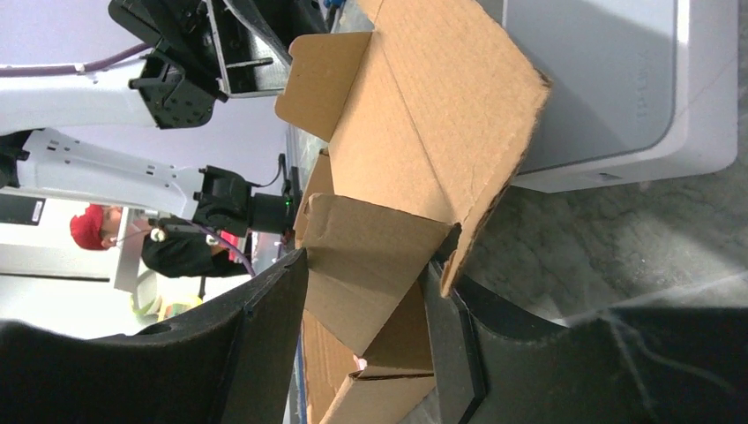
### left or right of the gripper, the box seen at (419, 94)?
Right.

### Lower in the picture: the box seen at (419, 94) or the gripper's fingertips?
The gripper's fingertips.

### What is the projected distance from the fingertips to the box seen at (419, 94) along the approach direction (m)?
0.065 m.

